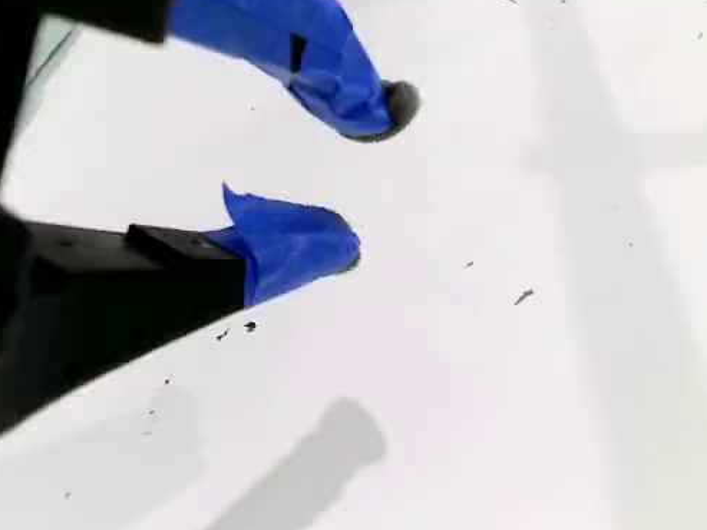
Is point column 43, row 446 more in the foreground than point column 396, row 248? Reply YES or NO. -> YES
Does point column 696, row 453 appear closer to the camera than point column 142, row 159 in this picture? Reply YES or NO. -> YES
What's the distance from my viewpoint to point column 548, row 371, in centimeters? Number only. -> 14.5
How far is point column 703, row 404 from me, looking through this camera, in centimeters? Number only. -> 13.6
